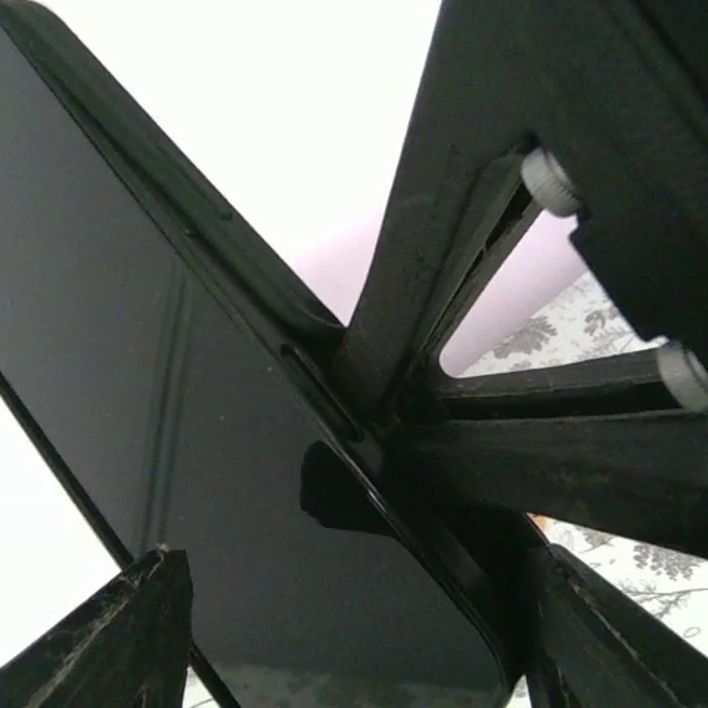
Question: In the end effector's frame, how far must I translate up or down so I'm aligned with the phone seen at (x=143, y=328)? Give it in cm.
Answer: The TCP, moving up or down in the gripper frame to center on the phone seen at (x=143, y=328), needs to go 2.8 cm up.

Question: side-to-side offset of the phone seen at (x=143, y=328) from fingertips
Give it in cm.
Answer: 3.7 cm left to line up with the phone seen at (x=143, y=328).

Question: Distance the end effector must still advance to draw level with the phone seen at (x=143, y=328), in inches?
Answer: 1.2 in forward.

